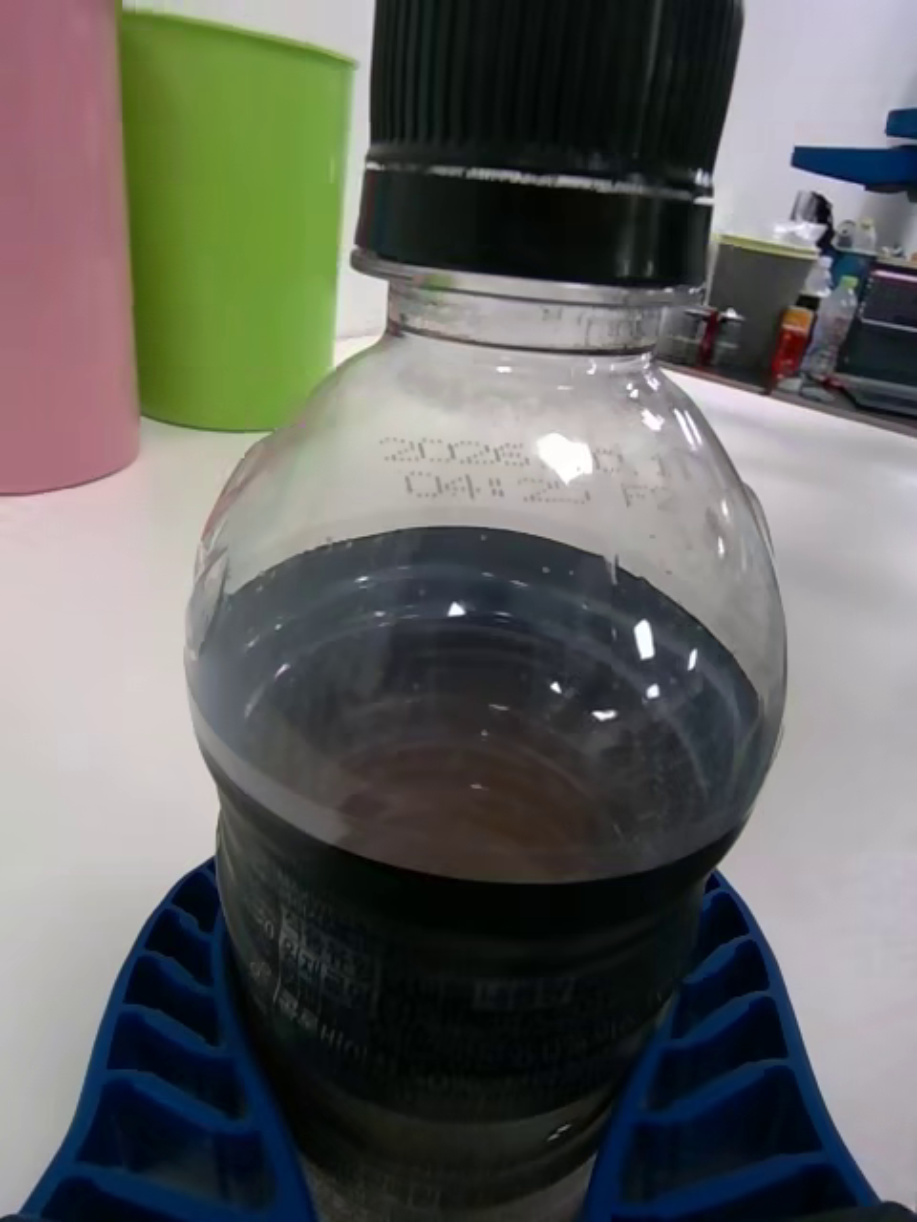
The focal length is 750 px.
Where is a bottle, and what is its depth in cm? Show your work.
Position in the image: (831, 325)
Endpoints: (812, 379), (850, 276)
Size in the image = sqrt((850 - 812)^2 + (379 - 276)^2) = 110 px
True size ≈ 23.4 cm
Distance from the camera = focal length * true size / size in the image = 750 * 23.4 / 110 = 159.5 cm
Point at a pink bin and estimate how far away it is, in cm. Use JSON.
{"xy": [67, 384], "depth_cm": 37.5}
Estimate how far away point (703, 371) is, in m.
1.531
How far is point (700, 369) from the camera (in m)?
1.537
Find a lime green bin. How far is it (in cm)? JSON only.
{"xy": [237, 176], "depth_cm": 42.4}
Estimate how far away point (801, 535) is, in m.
0.488
